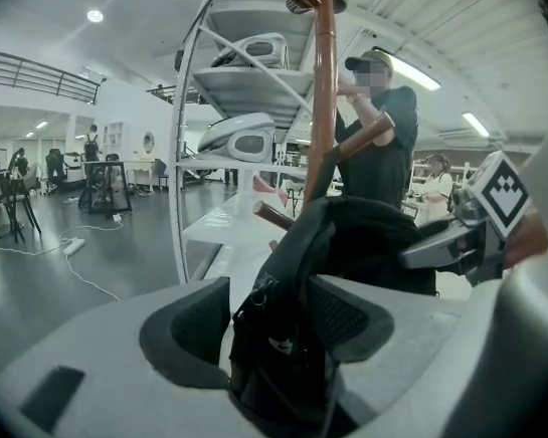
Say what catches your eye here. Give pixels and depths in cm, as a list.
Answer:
- bag (293,321): 9.1 cm

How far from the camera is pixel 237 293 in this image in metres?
1.000

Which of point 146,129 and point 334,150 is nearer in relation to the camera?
point 334,150

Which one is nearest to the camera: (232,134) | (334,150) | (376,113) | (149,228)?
(334,150)

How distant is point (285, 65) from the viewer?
18.22 inches

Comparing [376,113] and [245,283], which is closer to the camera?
[376,113]

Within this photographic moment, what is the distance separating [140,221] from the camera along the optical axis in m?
1.601

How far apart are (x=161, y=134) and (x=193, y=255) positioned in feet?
12.553

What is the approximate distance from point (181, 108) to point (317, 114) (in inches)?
24.00

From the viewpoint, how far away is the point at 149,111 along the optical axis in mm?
2738

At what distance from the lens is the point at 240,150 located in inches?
22.61

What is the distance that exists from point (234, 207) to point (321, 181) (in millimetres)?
1225

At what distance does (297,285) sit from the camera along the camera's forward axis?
0.092 metres

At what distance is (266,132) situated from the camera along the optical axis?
1.886ft

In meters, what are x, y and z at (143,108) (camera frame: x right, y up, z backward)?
(-3.560, 2.911, -2.652)

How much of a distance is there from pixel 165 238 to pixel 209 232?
1002 millimetres

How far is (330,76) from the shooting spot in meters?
0.147

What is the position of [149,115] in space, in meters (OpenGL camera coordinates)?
(-3.359, 2.726, -2.769)
